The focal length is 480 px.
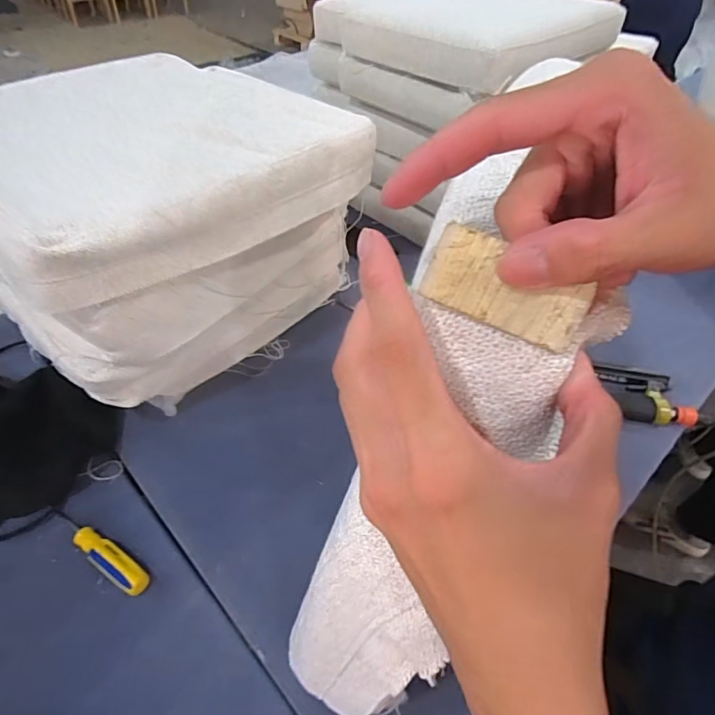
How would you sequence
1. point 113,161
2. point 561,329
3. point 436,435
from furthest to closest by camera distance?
1. point 113,161
2. point 561,329
3. point 436,435

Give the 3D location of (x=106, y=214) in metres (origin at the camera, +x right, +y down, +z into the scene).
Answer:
(-0.275, -0.157, 0.520)

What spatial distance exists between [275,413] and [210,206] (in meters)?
0.357

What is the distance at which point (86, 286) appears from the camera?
517mm

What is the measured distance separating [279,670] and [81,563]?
0.290 meters

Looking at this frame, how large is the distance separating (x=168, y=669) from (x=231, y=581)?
0.359 feet

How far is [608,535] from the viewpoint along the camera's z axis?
6.55 inches

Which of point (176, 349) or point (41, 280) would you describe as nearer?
point (41, 280)

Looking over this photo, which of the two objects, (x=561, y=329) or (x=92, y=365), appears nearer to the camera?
(x=561, y=329)

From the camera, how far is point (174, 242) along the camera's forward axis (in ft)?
1.827

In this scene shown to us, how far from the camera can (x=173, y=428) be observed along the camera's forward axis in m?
0.738

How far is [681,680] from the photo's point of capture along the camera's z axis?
33.1 centimetres

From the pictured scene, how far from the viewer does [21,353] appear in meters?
0.836

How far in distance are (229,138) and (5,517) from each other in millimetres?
597

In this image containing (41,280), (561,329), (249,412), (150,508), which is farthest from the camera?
(249,412)

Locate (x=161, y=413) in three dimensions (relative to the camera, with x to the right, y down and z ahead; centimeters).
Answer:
(-30.8, 8.8, 74.8)

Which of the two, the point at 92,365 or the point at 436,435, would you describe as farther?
the point at 92,365

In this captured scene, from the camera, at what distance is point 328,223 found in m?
0.818

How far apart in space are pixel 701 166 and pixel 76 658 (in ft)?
2.314

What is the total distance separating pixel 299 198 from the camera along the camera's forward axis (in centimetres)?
66.8

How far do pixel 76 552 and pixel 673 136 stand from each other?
2.389ft

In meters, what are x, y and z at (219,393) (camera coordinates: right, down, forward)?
(-0.226, 0.059, 0.783)

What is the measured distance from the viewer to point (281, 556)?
647mm
